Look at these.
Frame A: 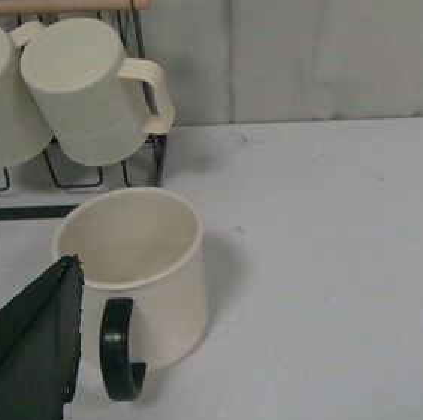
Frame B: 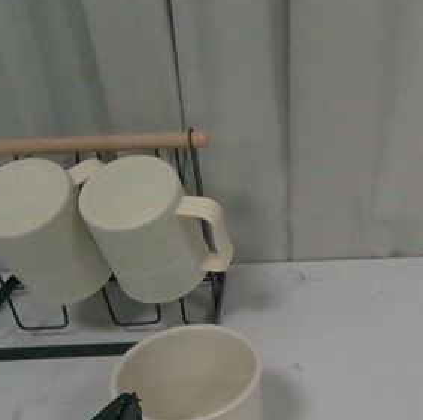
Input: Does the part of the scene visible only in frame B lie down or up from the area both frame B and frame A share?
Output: up
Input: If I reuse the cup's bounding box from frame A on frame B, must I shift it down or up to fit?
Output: down
